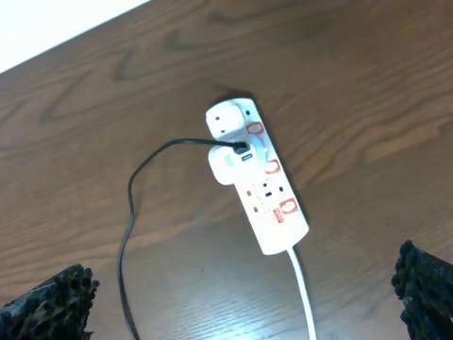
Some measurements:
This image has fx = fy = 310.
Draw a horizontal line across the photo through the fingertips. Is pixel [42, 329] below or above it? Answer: below
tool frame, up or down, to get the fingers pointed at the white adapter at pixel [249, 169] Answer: down
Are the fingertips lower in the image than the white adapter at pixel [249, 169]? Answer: yes
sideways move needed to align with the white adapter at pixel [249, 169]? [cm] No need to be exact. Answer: right by 2
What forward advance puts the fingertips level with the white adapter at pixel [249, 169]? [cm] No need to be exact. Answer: 26
